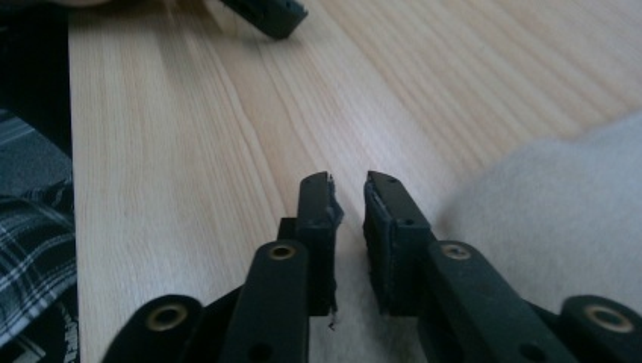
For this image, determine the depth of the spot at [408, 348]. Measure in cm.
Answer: 11cm
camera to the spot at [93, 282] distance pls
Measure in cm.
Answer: 13cm
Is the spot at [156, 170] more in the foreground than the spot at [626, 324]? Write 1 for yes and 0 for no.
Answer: 0
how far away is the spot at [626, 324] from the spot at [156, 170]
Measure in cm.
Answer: 16cm
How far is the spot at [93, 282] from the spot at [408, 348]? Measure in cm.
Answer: 12cm
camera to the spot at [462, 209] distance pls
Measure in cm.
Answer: 12cm
